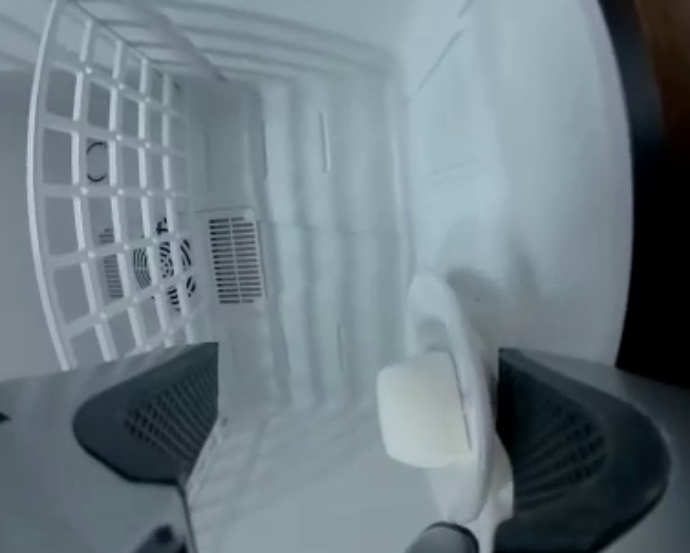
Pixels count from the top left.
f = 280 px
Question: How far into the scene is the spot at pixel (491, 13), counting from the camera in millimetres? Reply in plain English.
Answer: The camera is separated from the spot at pixel (491, 13) by 67 millimetres.

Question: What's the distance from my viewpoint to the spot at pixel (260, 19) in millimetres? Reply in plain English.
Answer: The z-distance from the camera to the spot at pixel (260, 19) is 126 millimetres.

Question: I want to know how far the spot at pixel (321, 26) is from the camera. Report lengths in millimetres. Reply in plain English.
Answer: The camera is separated from the spot at pixel (321, 26) by 140 millimetres.

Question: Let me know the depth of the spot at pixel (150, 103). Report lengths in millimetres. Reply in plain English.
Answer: The depth at the spot at pixel (150, 103) is 160 millimetres.

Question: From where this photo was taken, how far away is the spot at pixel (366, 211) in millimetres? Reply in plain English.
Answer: From the lens, the spot at pixel (366, 211) is about 259 millimetres away.

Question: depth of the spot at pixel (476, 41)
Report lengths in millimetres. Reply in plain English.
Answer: The distance from the camera to the spot at pixel (476, 41) comes out to 82 millimetres.

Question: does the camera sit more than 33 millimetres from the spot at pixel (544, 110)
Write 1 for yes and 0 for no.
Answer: 1

